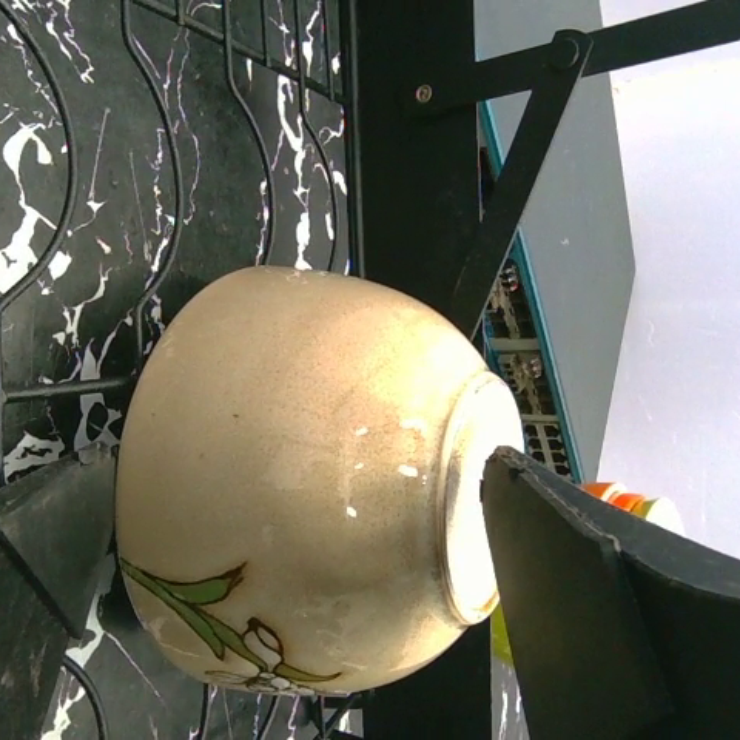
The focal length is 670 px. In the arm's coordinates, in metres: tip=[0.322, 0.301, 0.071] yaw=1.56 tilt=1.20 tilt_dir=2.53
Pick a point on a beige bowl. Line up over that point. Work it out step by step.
Beige bowl: pixel (321, 420)
Where the gripper would land: (294, 456)
Gap right in the image ≈ -0.010 m (measured in the arm's xy plane; from this camera angle, the point appears right of the landing spot)
Gap up in the image ≈ 0.009 m
Image right, in the arm's axes = (cos(yaw), sin(yaw)) = (cos(1.56), sin(1.56)) = (0.011, 1.000)
Image up, in the arm's axes = (-sin(yaw), cos(yaw)) = (-1.000, 0.011)
Move = gap right × image right + gap up × image up = -0.010 × (0.011, 1.000) + 0.009 × (-1.000, 0.011) = (-0.009, -0.010) m
New position = tip + move = (0.322, 0.301) + (-0.009, -0.010) = (0.313, 0.291) m
Distance to move = √((-0.009)² + (-0.010)²) = 0.013 m
Lined up already (within 0.02 m)? 0.013 < 0.02, so yes
